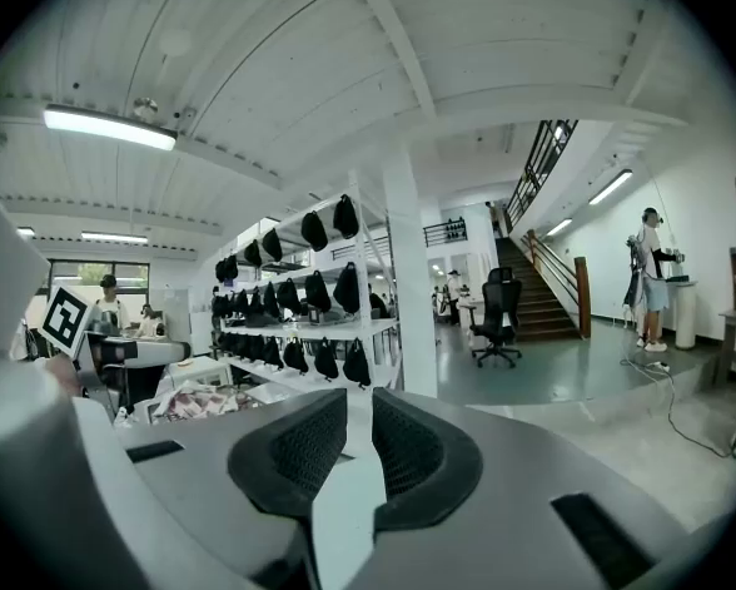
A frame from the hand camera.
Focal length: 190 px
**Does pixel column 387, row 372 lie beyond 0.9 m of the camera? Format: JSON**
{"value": true}

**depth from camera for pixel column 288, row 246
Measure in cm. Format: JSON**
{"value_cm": 183.5}

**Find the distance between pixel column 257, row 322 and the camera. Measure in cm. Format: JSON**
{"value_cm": 171.4}

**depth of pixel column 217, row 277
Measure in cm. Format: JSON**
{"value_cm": 180.3}

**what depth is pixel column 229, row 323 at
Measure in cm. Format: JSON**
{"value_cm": 189.3}

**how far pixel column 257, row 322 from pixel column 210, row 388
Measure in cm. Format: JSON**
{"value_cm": 87.2}

